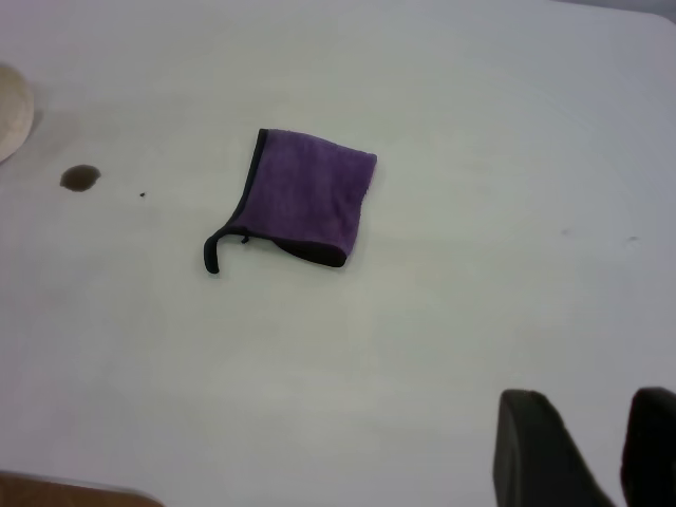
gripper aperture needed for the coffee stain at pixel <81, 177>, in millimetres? Roughly 33 mm.
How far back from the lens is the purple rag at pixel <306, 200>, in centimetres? Roughly 56.6 cm.
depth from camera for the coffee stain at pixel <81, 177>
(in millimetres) 580 mm.
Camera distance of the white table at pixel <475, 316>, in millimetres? Estimated at 523 mm.
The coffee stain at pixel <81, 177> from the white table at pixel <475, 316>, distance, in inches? Somewhere around 14.4 in.
